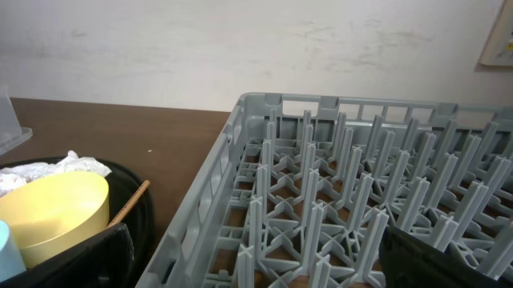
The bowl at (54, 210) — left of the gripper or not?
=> Yes
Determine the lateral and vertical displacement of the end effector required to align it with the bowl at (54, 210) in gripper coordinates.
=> Left 25.3 cm, down 14.1 cm
